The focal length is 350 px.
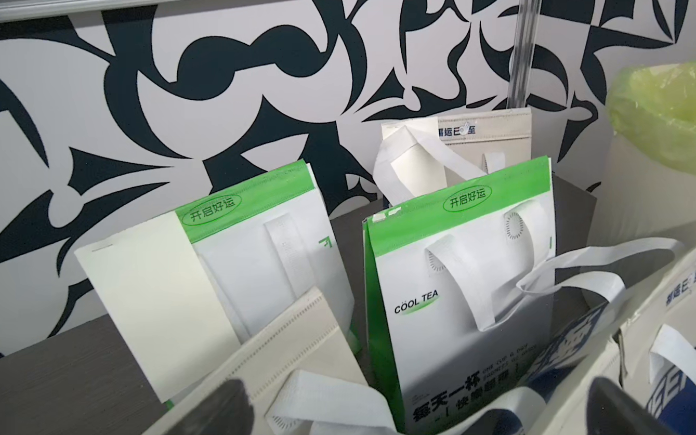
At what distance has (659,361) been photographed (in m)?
0.22

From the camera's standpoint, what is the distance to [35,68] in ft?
1.53

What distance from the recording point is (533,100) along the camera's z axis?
2.611 ft

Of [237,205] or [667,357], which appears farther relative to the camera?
[237,205]

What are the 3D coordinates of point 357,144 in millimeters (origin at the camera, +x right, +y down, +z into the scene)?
(25, -140, 712)

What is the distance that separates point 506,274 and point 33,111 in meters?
0.57

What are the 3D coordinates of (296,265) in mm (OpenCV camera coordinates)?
(-50, 46, 387)

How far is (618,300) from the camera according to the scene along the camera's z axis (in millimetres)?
226

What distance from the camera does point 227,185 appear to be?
2.084 feet

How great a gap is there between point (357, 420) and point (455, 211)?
17.0 cm

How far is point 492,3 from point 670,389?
0.72 metres

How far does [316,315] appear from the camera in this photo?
24.8cm

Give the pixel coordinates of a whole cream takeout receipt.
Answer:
(155, 313)

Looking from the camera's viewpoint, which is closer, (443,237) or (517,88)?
(443,237)

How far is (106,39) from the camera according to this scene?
480 mm

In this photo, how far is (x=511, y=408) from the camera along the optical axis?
0.618 ft

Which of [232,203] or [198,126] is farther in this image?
[198,126]

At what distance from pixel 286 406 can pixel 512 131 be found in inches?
14.52
